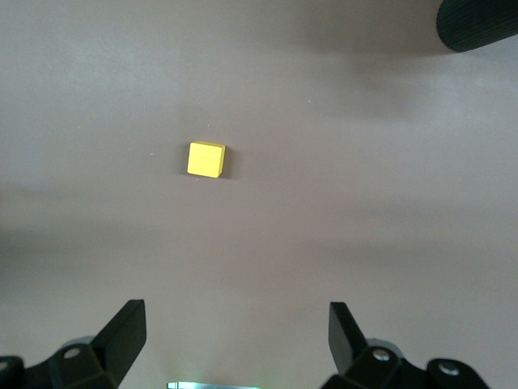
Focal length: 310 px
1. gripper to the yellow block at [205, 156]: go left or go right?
Left
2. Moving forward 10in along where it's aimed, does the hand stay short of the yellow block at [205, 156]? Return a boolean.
True
